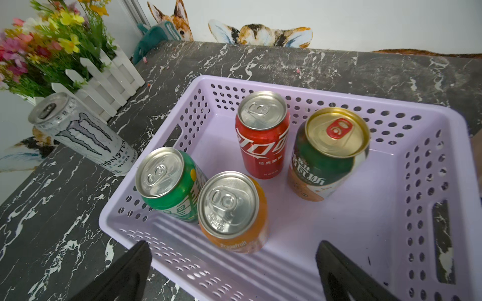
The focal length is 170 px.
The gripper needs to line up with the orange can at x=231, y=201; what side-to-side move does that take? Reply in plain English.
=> The left/right gap between the gripper fingers and the orange can at x=231, y=201 measures 0.1 in left.
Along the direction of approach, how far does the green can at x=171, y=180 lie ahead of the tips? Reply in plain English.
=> In the pointing direction, the distance still to close between the jaws and the green can at x=171, y=180 is 3.1 in.
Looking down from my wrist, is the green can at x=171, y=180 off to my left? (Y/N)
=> Y.
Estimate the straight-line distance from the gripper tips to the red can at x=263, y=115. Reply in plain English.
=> The straight-line distance between the gripper tips and the red can at x=263, y=115 is 5.2 in.
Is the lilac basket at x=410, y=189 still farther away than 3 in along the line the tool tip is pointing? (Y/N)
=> Y.
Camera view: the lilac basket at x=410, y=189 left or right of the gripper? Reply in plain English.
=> In this image, the lilac basket at x=410, y=189 sits on the gripper's right.
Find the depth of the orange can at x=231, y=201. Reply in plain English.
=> Looking through the camera, the orange can at x=231, y=201 is about 5.8 in away.
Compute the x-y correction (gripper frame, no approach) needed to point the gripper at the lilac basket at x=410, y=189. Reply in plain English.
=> To center the lilac basket at x=410, y=189 on the tool axis, the gripper moves 8.2 in right and 1.5 in down.
